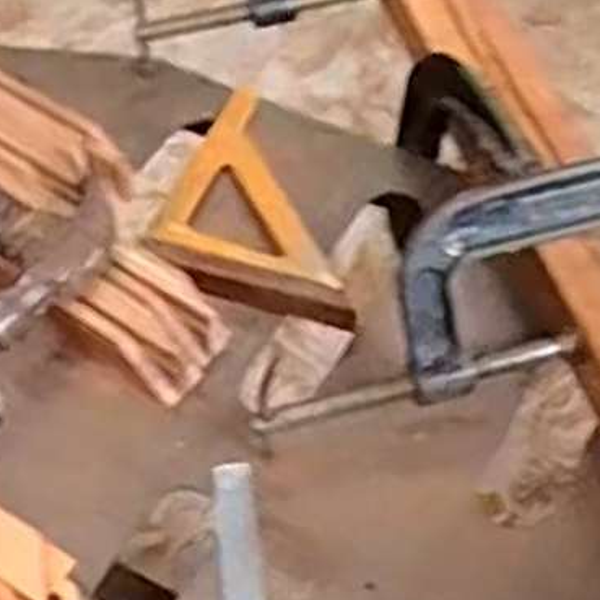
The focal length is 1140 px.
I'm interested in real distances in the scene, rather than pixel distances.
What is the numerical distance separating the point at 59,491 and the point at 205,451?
0.08 m

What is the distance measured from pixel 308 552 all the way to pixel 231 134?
307 millimetres

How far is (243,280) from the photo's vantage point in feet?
2.20

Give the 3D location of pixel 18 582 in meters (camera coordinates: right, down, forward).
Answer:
(-0.135, 0.135, 0.535)

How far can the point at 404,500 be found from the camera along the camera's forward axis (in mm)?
595

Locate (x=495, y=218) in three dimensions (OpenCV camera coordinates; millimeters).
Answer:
(102, -42, 596)

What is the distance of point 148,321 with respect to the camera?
2.084ft

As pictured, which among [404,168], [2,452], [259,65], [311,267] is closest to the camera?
[2,452]

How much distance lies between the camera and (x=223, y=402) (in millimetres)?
641

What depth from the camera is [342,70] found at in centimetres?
202.3

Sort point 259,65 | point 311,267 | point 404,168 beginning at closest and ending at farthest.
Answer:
point 311,267, point 404,168, point 259,65

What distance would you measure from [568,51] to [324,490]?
1545 mm

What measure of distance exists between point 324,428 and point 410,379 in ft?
0.18

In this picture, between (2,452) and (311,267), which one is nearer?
(2,452)

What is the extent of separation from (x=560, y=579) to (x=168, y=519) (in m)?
0.21

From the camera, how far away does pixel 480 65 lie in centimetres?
75.3

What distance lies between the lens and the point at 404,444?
2.006ft

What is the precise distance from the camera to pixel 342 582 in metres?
0.57

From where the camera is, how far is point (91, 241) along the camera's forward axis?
648mm

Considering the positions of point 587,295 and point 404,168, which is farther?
point 404,168

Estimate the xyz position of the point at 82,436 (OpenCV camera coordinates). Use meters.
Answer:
(-0.121, 0.076, 0.627)

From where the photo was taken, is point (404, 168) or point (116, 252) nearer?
point (116, 252)

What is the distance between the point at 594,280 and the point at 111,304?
0.27 metres
